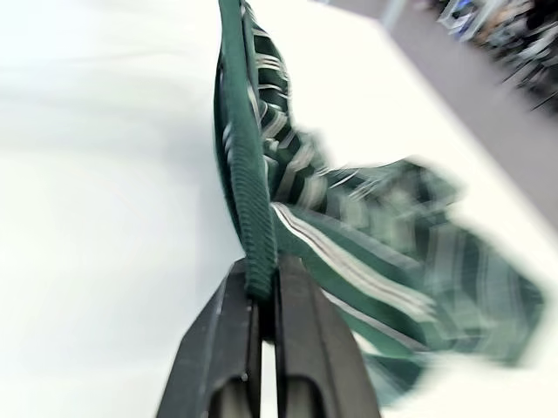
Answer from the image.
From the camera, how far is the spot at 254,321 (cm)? 6.3 centimeters
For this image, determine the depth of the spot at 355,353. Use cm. 5.8 centimeters
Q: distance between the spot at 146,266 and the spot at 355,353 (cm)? 18.7 centimeters
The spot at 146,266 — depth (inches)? 8.0 inches
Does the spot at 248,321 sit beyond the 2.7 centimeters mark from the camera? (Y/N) Y
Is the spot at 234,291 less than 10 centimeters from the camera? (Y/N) Y
